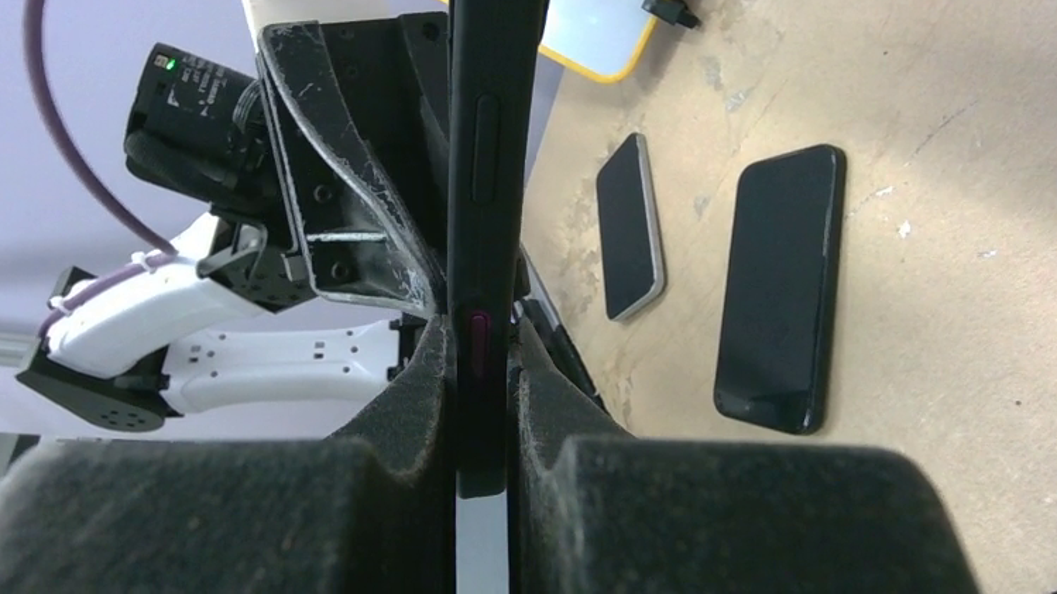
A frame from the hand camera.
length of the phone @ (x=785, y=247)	144 millimetres
